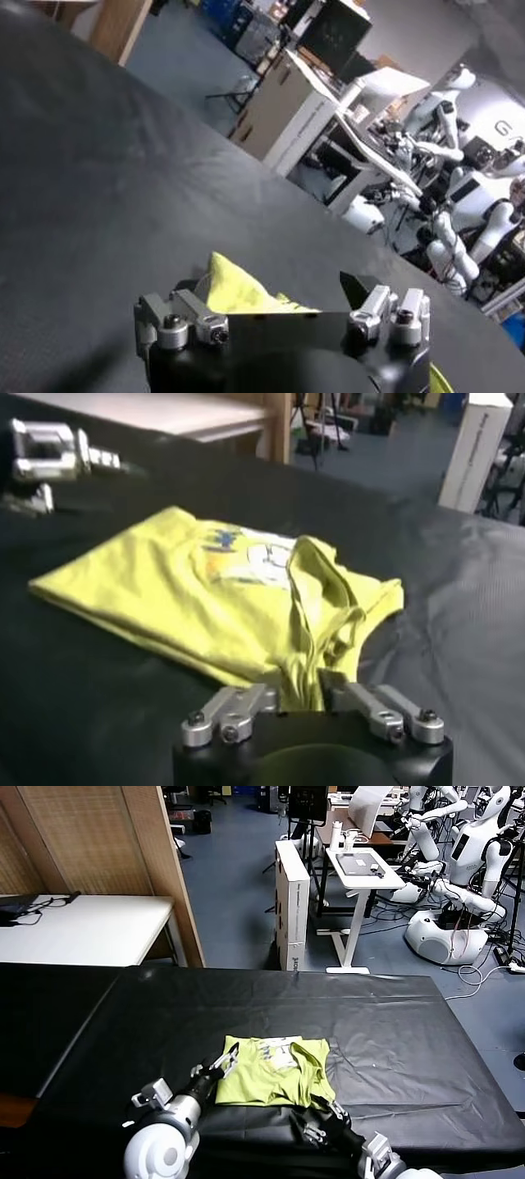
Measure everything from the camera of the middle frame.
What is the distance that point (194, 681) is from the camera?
11.84 inches

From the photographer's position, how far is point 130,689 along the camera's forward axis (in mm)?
295

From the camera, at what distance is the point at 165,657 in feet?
1.051

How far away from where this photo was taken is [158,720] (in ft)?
0.892

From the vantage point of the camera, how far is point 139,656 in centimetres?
32.4
